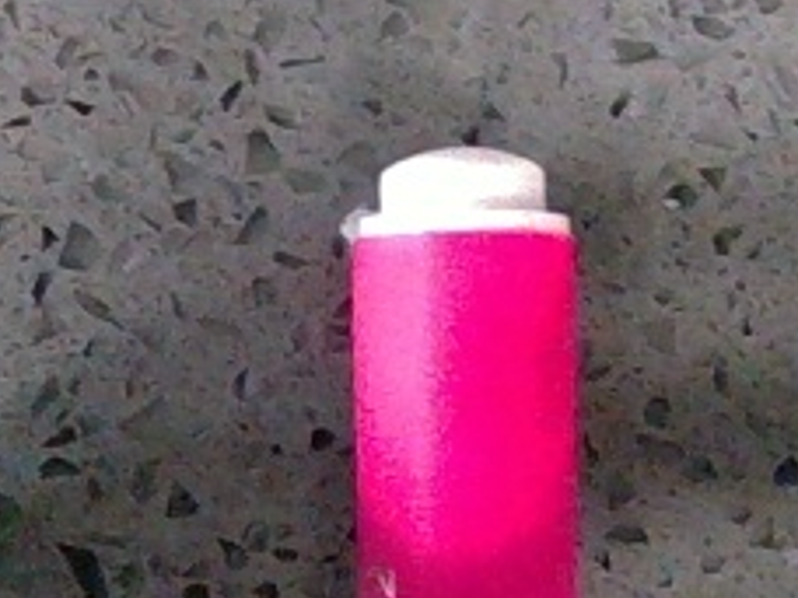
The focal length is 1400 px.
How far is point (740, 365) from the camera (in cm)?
10.1
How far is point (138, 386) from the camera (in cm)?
10.3
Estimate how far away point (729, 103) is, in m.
0.103
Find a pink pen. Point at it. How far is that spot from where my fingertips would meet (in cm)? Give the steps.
Where the fingertips would meet: pixel (478, 515), depth: about 10.0 cm
Pink pen: pixel (463, 271), depth: about 9.0 cm
Ahead = object depth - fingertip depth = 9.0 - 10.0 = -1.0 cm
Right of the fingertips: about -0.2 cm
Down from the fingertips: about -1.8 cm
Total distance = sqrt(ahead^2 + right^2 + down^2) = sqrt((-1.0)^2 + (-0.2)^2 + (-1.8)^2) = 2.1 cm
